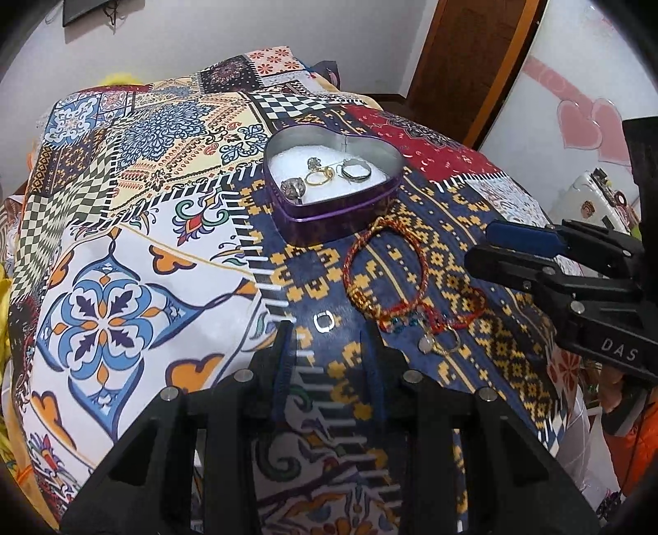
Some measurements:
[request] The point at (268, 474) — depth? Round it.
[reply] 7 cm
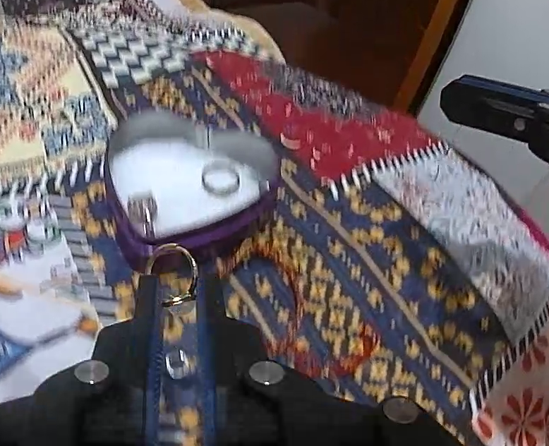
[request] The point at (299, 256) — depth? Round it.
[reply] 24 cm
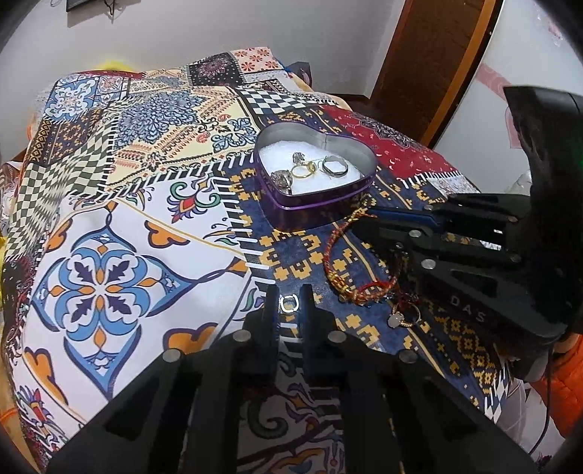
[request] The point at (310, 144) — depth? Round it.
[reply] 20 cm
